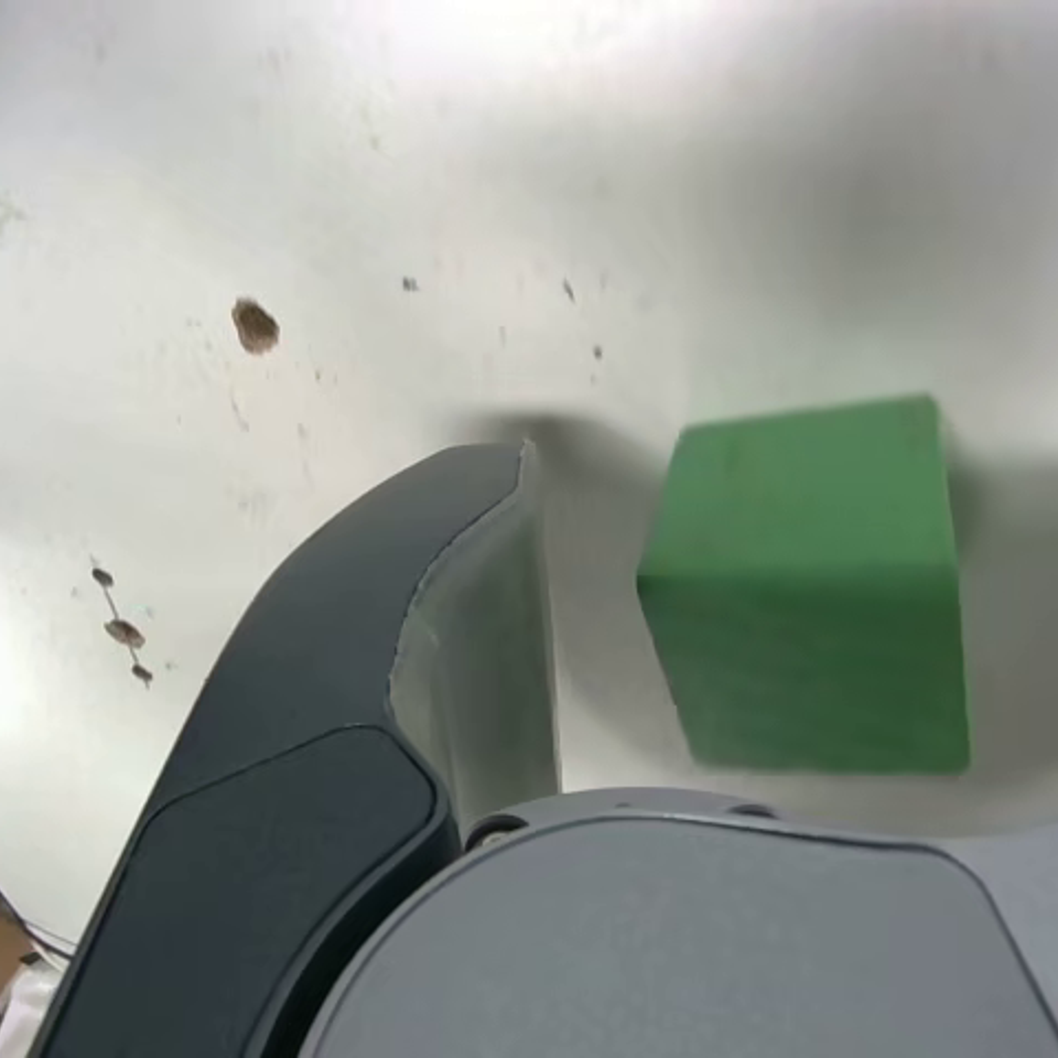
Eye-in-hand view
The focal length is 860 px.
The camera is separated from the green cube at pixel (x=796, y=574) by 4.3 inches.
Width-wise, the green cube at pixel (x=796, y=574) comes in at 1.5 inches.
